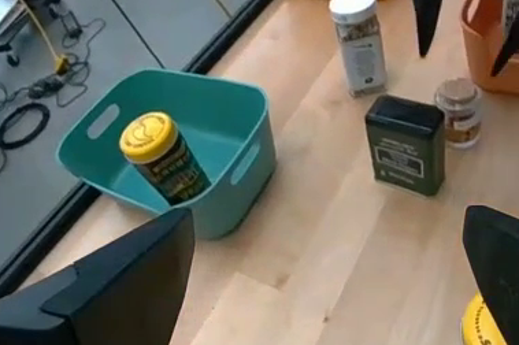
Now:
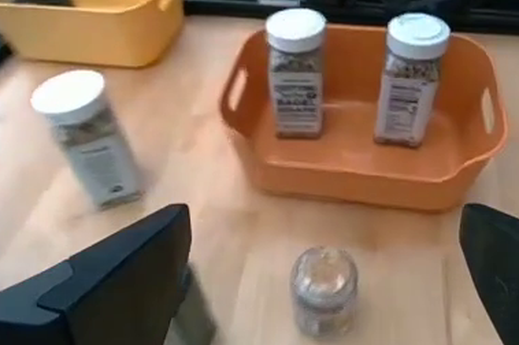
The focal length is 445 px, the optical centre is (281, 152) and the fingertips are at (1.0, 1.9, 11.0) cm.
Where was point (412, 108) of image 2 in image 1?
out of view
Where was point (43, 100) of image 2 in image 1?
[337, 4]
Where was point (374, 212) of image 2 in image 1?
out of view
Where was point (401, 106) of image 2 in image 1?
out of view
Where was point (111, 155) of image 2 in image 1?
[372, 52]
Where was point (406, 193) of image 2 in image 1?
out of view
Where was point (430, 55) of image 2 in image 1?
out of view
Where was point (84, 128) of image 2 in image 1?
[358, 28]
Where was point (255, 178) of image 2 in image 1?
[482, 75]
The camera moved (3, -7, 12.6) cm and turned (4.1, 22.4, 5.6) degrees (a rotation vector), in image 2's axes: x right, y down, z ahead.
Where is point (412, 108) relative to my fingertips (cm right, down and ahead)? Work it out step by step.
Match in image 1: out of view, so can't triangulate
Depth by eye: about 35.3 cm
Right of the camera = (x - centre x) * depth / focal length = (412 - 281) * 35.3 / 445 = 10.4 cm
Down from the camera = (y - centre y) * depth / focal length = (108 - 152) * 35.3 / 445 = -3.5 cm
Offset = (right, down, depth) - fingertips = (10.4, -3.5, 35.3) - (1.0, 1.9, 11.0) = (9.4, -5.4, 24.3) cm
Between the fingers? no
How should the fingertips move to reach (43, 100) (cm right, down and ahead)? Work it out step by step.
Match in image 1: (337, 4)
Lens distortion: small
Without the rotation = (337, 4) rotated by (-4.1, -22.4, -5.6) degrees = (147, 38)
Disparity in x = 147 - 43 = 104 px
Pixels from centre = 147 - 281 = -134 px
Depth = (focal length * move right - pixels from centre * move ahead) / disparity = (445 * 3 - (-134) * 12.6) / 104 = (1335 - (-1688.4)) / 104 = 3023.4 / 104 = 29.1 cm
Right of the camera = (x - centre x) * depth / focal length = (43 - 281) * 29.1 / 445 = -15.6 cm
Down from the camera = (y - centre y) * depth / focal length = (100 - 152) * 29.1 / 445 = -3.4 cm
Offset = (right, down, depth) - fingertips = (-15.6, -3.4, 29.1) - (1.0, 1.9, 11.0) = (-16.6, -5.3, 18.1) cm
Between the fingers? no
